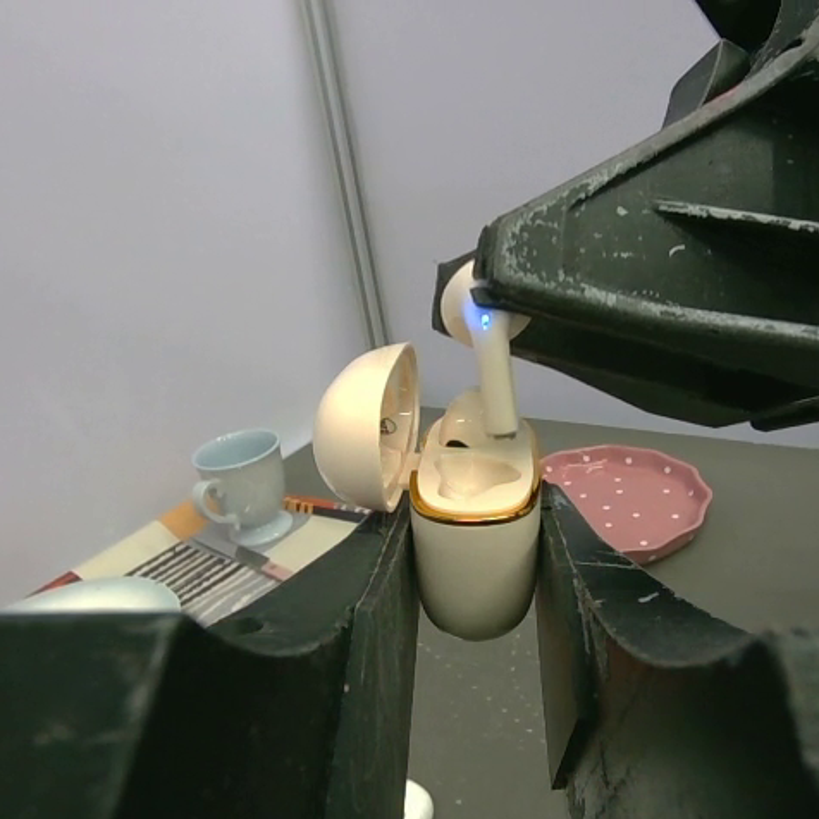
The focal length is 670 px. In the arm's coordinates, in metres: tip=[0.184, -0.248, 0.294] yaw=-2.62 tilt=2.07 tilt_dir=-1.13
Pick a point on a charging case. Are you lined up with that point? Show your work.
Charging case: pixel (474, 486)
Spot straight below the gripper: below the picture
Error right in the picture ≈ 0.002 m
Error up in the picture ≈ -0.030 m (measured parallel to the ground, though from here the point appears above the landing spot)
Picture right, in the arm's axes = (cos(yaw), sin(yaw)) = (cos(-2.62), sin(-2.62)) = (-0.867, -0.498)
Picture up, in the arm's axes = (-sin(yaw), cos(yaw)) = (0.498, -0.867)
Move = error right · picture right + error up · picture up = 0.002 · (-0.867, -0.498) + (-0.030) · (0.498, -0.867) = (-0.017, 0.025) m
Target = tip + move = (0.184, -0.248) + (-0.017, 0.025) = (0.167, -0.223) m
Distance to move = √((-0.017)² + 0.025²) = 0.030 m
Lined up (within 0.02 m)? 0.030 ≥ 0.02, so no
